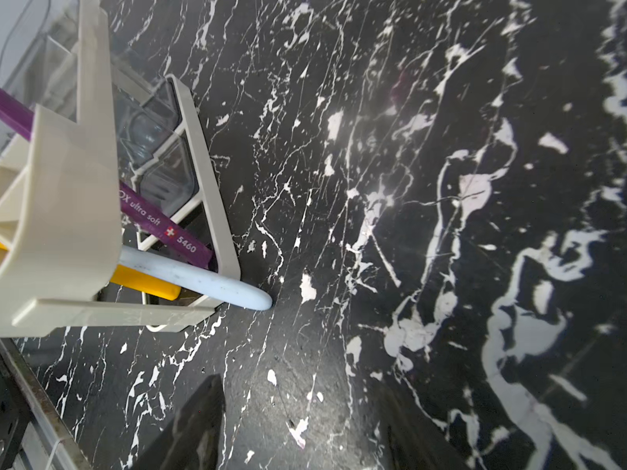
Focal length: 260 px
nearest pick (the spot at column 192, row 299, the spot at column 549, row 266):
The spot at column 549, row 266
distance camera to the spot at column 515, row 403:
10.8 cm
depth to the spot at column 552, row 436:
10.2 cm
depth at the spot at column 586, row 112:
12.2 cm
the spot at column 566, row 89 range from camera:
12.7 cm
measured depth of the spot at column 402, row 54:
16.8 cm
